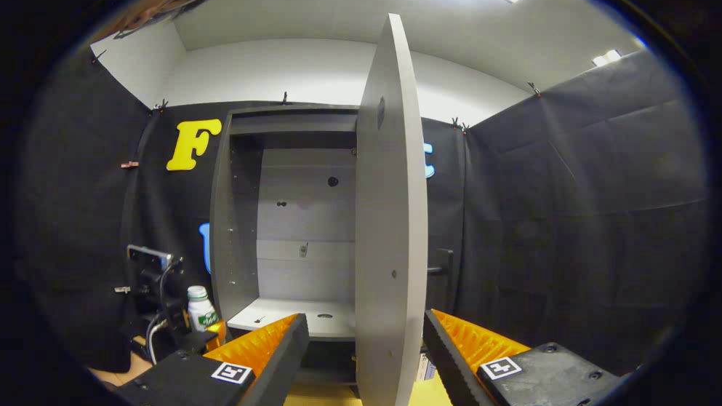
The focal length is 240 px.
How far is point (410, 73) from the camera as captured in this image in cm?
17.6

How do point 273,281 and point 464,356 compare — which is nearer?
point 464,356

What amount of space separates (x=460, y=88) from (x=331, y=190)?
1.435 meters

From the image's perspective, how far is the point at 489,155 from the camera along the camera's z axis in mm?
1025

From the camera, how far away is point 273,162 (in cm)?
77.5

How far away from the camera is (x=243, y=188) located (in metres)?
0.618

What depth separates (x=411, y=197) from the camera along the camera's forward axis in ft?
0.514

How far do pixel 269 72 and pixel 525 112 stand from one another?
135.4cm

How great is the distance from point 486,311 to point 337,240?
79.7 centimetres

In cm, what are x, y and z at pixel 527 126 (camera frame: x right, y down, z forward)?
(74.3, -39.4, 79.9)

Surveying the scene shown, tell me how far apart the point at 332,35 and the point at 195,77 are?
1050 mm

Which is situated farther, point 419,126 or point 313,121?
point 313,121

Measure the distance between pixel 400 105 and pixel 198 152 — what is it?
1.013 meters

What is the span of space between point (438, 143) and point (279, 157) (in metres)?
0.840

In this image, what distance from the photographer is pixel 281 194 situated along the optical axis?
0.766 m

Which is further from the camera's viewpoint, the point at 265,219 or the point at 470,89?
the point at 470,89

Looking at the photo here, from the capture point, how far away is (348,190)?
0.797 metres

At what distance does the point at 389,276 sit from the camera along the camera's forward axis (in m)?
0.195

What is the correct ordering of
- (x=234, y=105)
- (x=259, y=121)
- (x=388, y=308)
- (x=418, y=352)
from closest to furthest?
(x=418, y=352) → (x=388, y=308) → (x=259, y=121) → (x=234, y=105)

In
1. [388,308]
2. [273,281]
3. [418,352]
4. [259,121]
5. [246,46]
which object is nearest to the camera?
[418,352]

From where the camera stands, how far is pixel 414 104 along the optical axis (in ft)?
0.559

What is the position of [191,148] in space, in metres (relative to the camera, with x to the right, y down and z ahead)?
(-0.763, -0.288, 0.824)

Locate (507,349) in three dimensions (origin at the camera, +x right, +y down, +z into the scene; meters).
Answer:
(0.070, 0.079, 0.073)
